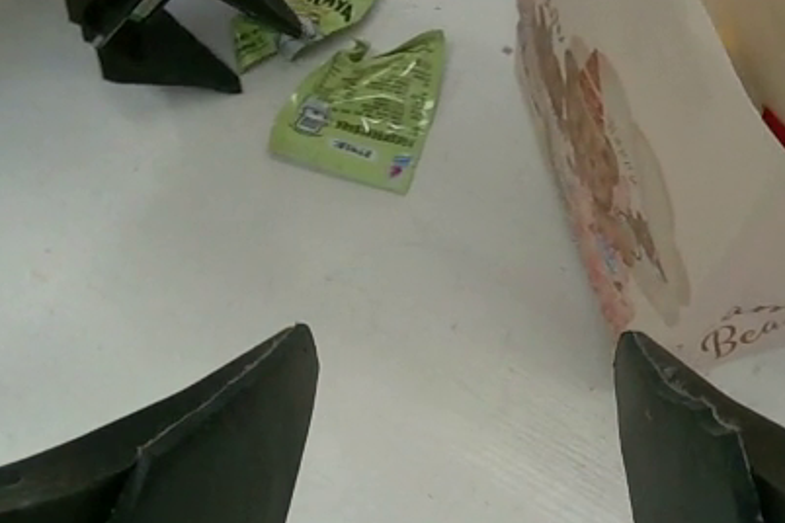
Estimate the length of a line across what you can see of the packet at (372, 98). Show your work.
True size ≈ 8.1 cm
Endpoints: (308, 77), (433, 118)
Size in the image = √((433 − 308)² + (118 − 77)²) = 132 px
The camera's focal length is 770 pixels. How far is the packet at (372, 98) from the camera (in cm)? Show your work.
Distance from the camera = focal length × true size ÷ size in the image = 770 × 8.1 ÷ 132 = 47.2 cm
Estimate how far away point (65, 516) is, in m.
0.065
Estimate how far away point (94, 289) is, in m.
0.439
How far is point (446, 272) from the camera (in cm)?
43.6
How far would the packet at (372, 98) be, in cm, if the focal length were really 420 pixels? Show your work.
Distance from the camera = focal length × true size ÷ size in the image = 420 × 8.1 ÷ 132 = 25.8 cm
